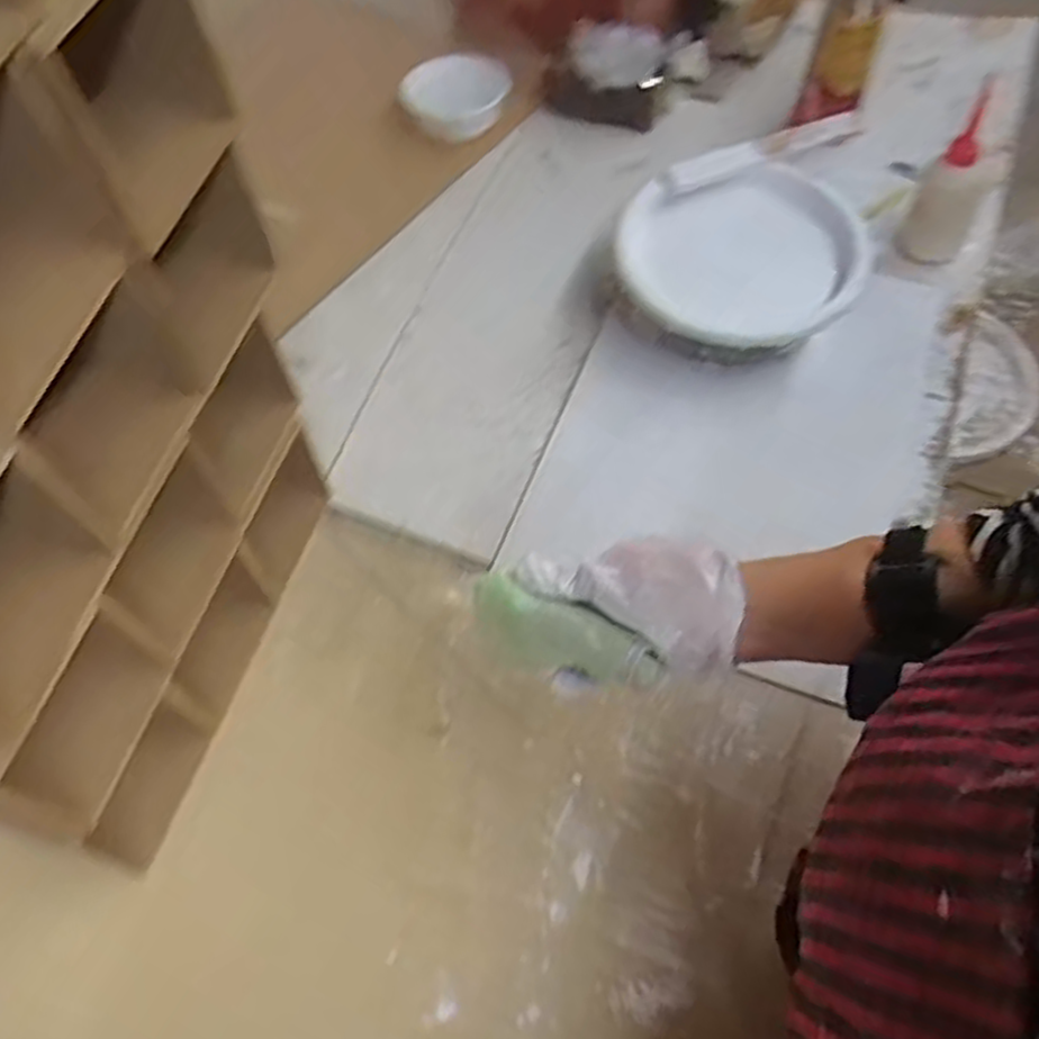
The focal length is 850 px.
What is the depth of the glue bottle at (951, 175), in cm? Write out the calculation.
Edge pixels: (994, 78), (901, 254)
Real size ~ 19.6 cm
Apparent size = sqrt((994 - 901)**2 + (254 - 78)**2) = 199 px
Depth = focal length * real size / apparent size = 850 * 19.6 / 199 = 83.7 cm
